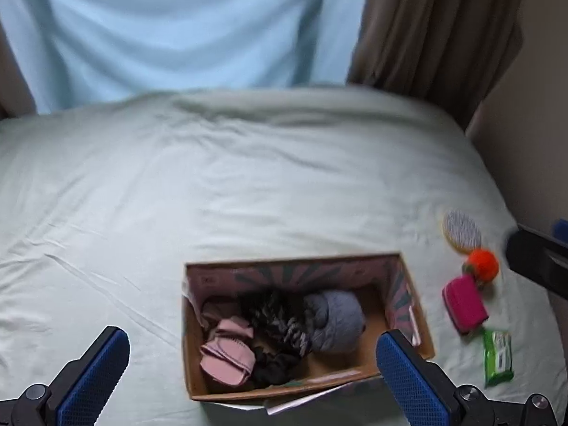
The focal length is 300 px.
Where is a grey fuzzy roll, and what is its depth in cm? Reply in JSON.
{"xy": [338, 320], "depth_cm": 38.9}
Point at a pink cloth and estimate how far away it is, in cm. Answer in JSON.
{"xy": [227, 361], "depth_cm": 37.3}
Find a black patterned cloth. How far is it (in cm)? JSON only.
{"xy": [278, 322], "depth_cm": 40.9}
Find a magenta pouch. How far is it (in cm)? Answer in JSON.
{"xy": [464, 303], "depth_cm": 43.9}
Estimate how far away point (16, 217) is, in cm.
51.2
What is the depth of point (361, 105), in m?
0.74
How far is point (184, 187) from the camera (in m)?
0.59
